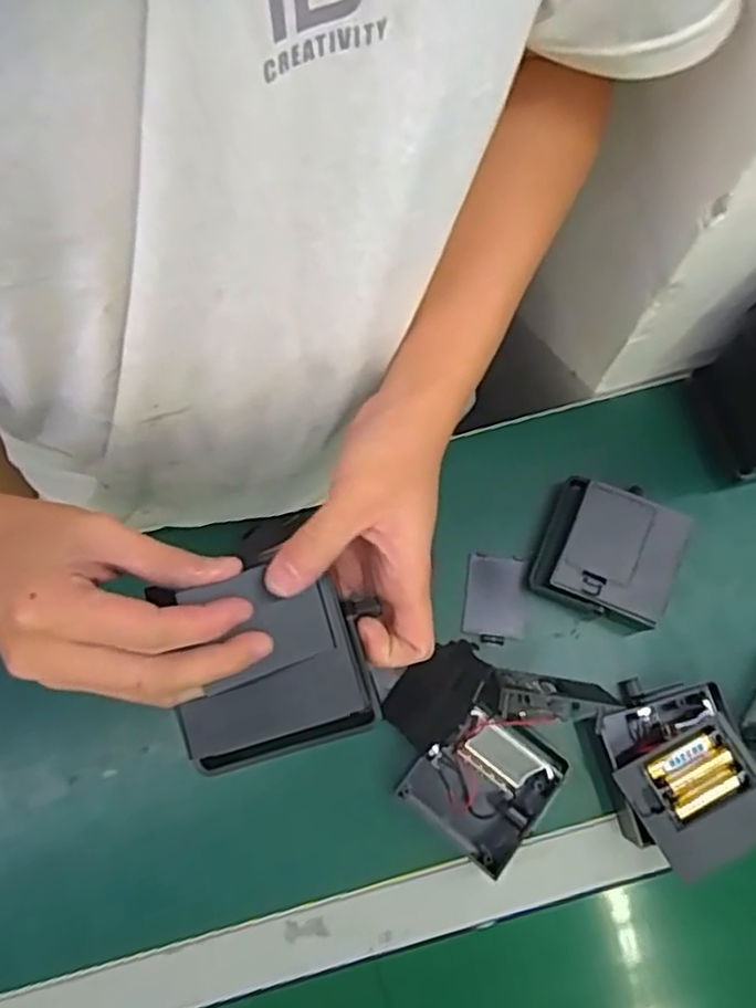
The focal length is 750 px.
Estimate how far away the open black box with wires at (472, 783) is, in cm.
51.1
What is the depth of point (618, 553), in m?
0.523
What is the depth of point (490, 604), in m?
0.562
